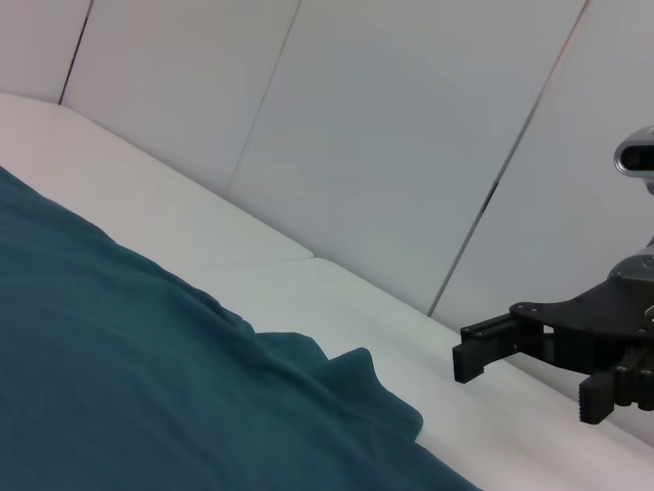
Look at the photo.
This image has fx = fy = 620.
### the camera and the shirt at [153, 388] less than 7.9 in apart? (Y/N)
N

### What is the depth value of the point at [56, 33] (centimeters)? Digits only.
107.3

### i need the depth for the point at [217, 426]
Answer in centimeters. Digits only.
39.8

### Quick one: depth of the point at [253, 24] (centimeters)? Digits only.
97.6

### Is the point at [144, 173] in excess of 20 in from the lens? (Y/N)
Y

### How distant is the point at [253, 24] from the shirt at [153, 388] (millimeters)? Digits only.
721

